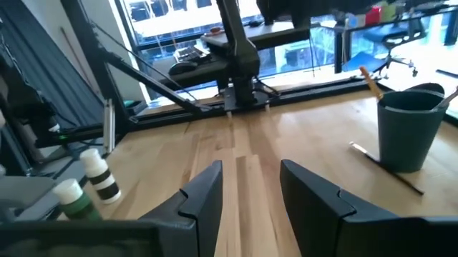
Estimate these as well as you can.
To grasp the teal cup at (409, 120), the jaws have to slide right.
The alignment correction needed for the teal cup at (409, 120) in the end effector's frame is 8.7in right and 1.6in down.
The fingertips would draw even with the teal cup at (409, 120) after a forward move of 7.5in.
